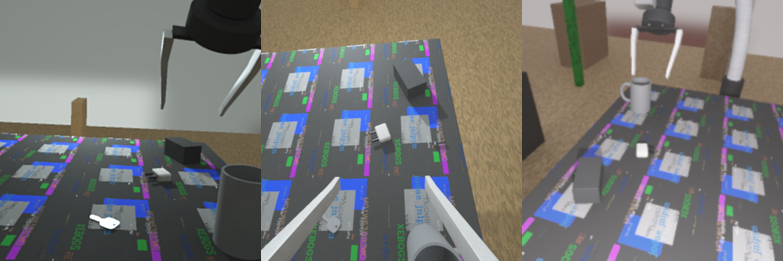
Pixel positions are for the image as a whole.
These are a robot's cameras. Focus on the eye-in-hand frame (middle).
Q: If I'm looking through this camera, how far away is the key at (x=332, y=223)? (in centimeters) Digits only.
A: 26.6
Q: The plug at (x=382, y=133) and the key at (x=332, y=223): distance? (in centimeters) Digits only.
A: 19.5
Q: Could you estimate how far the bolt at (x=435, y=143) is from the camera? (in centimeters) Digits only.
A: 30.2
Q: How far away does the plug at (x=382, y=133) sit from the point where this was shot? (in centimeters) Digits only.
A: 31.2
